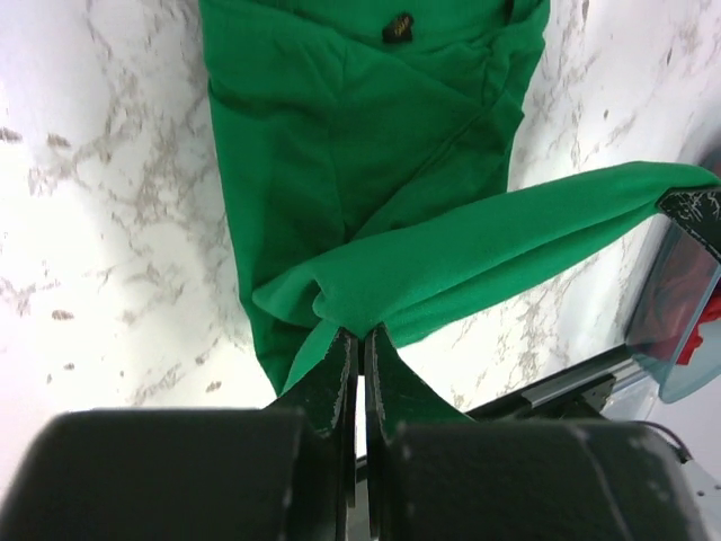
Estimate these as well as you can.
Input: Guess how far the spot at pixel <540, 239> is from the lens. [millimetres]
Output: 195 mm
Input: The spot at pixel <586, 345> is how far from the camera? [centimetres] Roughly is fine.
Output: 56 cm
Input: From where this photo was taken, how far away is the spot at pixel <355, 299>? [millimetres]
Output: 148 mm
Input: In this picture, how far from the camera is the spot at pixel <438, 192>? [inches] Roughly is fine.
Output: 11 in
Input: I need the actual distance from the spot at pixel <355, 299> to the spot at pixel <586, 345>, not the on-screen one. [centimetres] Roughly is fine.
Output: 51 cm
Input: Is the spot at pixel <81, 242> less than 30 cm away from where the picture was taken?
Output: yep
